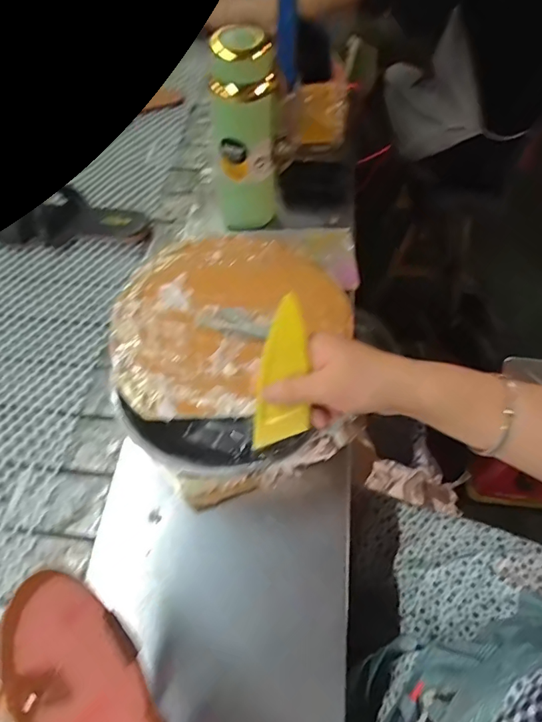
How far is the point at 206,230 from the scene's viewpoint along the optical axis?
27.30 inches

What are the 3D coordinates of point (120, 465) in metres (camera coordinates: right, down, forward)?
(-0.159, 0.111, 0.500)

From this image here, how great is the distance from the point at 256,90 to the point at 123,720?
0.600m

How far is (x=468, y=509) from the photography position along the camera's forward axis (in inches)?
46.45

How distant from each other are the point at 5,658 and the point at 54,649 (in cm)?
2.8

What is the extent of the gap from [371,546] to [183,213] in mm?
546

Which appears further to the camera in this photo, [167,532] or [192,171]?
[192,171]

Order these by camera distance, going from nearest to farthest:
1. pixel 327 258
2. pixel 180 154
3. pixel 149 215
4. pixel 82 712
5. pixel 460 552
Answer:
pixel 82 712, pixel 460 552, pixel 327 258, pixel 149 215, pixel 180 154

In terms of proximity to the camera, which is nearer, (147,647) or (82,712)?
(82,712)

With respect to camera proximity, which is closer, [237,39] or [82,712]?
[82,712]

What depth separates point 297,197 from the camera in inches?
28.99

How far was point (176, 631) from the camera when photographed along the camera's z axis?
0.424 metres

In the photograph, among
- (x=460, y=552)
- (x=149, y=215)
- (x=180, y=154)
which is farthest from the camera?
(x=180, y=154)

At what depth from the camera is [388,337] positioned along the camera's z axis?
1304 millimetres

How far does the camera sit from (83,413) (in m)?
0.561

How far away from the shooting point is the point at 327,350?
1.229ft

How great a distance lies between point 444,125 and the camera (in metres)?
1.031

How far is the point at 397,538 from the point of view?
0.571 meters

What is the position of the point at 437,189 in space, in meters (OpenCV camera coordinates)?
(0.416, -0.429, 1.181)

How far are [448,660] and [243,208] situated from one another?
0.593 meters

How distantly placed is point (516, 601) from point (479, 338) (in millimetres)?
1214

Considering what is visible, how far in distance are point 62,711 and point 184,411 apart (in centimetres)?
23.6

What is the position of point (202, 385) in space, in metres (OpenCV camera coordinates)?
(-0.067, 0.024, 0.462)
